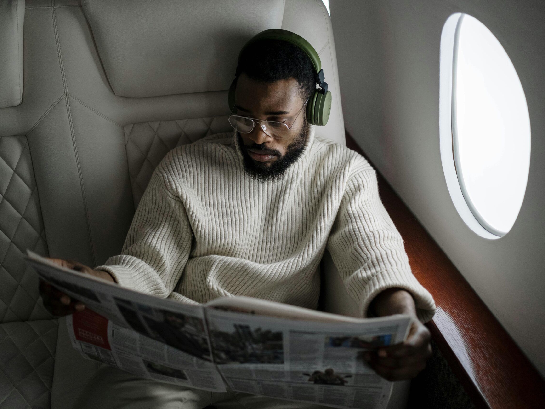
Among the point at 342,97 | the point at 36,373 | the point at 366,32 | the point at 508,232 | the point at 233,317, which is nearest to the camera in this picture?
the point at 233,317

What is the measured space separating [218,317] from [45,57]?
1.01 metres

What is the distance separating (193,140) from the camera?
147 cm

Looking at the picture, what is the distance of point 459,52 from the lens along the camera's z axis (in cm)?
119

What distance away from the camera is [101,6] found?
1.25 meters

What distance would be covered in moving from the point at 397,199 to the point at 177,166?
0.87m

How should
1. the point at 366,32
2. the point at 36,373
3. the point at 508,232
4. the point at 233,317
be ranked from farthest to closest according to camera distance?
the point at 366,32 > the point at 36,373 > the point at 508,232 > the point at 233,317

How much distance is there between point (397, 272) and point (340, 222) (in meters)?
0.27

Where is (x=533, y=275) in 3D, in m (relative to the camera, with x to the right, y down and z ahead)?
(0.60, 0.16, 1.03)

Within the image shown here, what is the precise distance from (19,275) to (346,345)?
114cm

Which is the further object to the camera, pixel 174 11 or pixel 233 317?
pixel 174 11

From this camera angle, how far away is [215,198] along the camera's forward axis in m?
1.32

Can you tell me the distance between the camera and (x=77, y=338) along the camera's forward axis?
1037mm

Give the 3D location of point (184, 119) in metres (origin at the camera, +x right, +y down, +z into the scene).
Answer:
(-0.29, -0.28, 1.46)

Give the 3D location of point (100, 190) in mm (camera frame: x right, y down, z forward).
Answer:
(-548, -44, 1422)

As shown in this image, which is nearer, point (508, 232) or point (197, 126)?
point (508, 232)

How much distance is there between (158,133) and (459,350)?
1073 mm

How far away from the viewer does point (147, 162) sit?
4.79 ft

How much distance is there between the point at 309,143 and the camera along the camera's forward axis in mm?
1312

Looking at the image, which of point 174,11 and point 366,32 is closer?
point 174,11

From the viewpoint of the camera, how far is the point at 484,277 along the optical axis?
1.23 m

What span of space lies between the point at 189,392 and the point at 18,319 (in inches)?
27.8

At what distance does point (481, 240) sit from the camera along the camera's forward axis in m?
1.21
